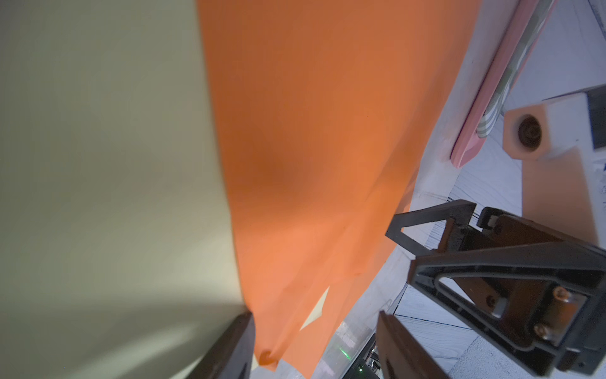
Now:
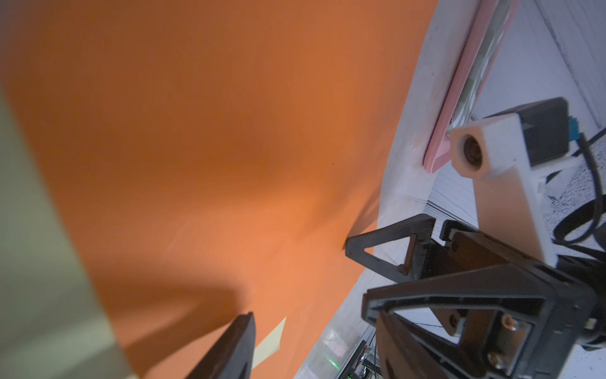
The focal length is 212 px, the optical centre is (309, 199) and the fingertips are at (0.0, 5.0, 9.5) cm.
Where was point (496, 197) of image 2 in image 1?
[549, 180]
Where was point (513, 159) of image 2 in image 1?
[576, 139]
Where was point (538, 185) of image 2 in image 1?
[596, 171]
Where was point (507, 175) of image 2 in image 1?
[567, 156]
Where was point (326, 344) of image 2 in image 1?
[340, 337]
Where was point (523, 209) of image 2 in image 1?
[580, 193]
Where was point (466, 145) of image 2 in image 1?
[521, 127]
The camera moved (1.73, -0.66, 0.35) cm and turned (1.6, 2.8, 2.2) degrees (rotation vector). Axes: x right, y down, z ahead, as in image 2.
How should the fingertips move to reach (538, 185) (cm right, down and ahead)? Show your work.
Match in image 1: (596, 171)
Lens distortion: small
Without the rotation = (596, 171) rotated by (-1.6, -2.8, -2.2) degrees = (566, 168)
Shift in x = 566 − 538 = 28 px
Pixels from centre = 566 − 309 = 257 px
Depth = (focal length × move right − pixels from centre × move ahead) ÷ shift = (212 × 1.73 − 257 × 0.35) ÷ 28 = (366.76 − 89.95) ÷ 28 = 276.81 ÷ 28 = 9.9 cm
Right of the camera = (x − centre x) × depth ÷ focal length = (538 − 309) × 9.9 ÷ 212 = 10.7 cm
Down from the camera = (y − centre y) × depth ÷ focal length = (185 − 199) × 9.9 ÷ 212 = -0.7 cm
From the fingertips = (right, down, depth) − fingertips = (10.7, -0.7, 9.9) − (0.0, 5.0, 9.5) = (10.7, -5.7, 0.4) cm
Is that point where the fingertips would close? no
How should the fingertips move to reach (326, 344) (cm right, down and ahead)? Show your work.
Match in image 1: (340, 337)
Lens distortion: small
Without the rotation = (340, 337) rotated by (-1.6, -2.8, -2.2) degrees = (335, 344)
Shift in x = 335 − 326 = 9 px, too small to triangulate
Estimated depth ≈ 26.9 cm
Right of the camera ≈ 2.1 cm
Down from the camera ≈ 17.2 cm
From the fingertips = (right, down, depth) − fingertips = (2.1, 17.2, 26.9) − (0.0, 5.0, 9.5) = (2.1, 12.2, 17.4) cm
Is that point where the fingertips would close? no
